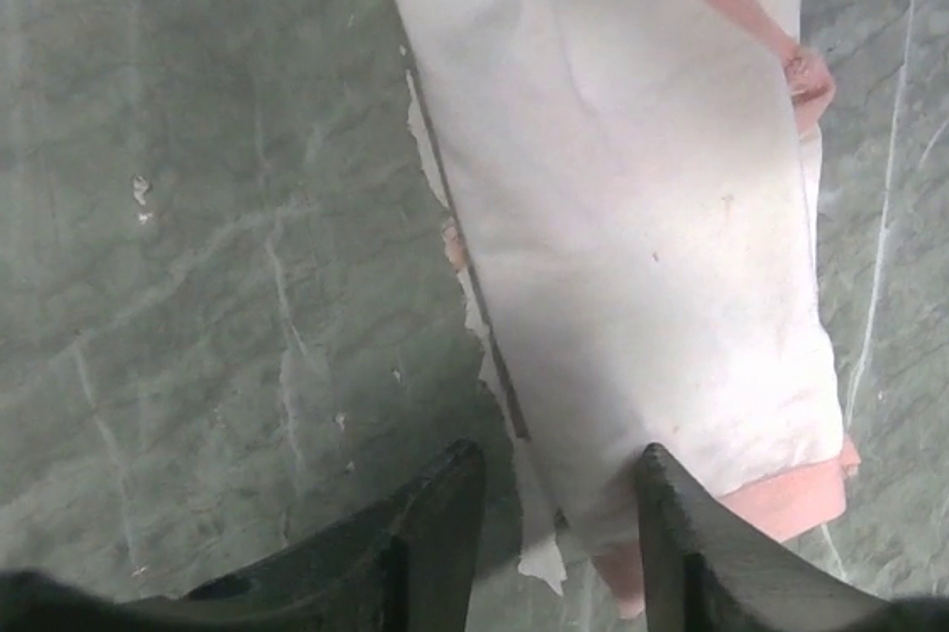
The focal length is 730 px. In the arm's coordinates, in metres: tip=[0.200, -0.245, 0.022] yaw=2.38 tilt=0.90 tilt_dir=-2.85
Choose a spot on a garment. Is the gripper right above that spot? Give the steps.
Garment: pixel (631, 166)
Spot straight below the gripper: (538, 444)
Offset right in the image ≈ 0.014 m
Offset up in the image ≈ 0.058 m
Image right, in the arm's axes = (cos(yaw), sin(yaw)) = (cos(2.38), sin(2.38)) = (-0.724, 0.690)
Image up, in the arm's axes = (-sin(yaw), cos(yaw)) = (-0.690, -0.724)
Move = offset right × image right + offset up × image up = 0.014 × (-0.724, 0.690) + 0.058 × (-0.690, -0.724) = (-0.050, -0.032) m
New position = tip + move = (0.200, -0.245) + (-0.050, -0.032) = (0.150, -0.277) m
Distance to move = √((-0.050)² + (-0.032)²) = 0.059 m
Lined up (within 0.02 m)? 0.059 ≥ 0.02, so no
